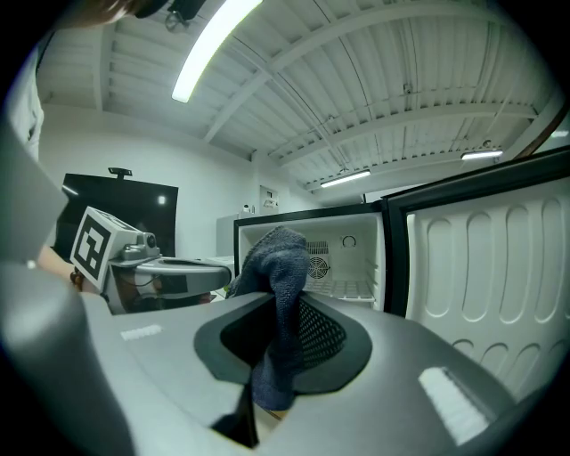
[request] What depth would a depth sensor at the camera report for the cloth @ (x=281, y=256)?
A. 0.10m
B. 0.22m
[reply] A. 0.10m
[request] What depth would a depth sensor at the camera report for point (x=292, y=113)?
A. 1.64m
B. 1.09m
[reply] A. 1.64m
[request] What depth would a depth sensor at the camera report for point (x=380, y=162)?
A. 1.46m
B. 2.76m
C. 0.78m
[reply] B. 2.76m
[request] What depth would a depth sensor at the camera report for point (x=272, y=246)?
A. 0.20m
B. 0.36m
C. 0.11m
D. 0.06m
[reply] C. 0.11m
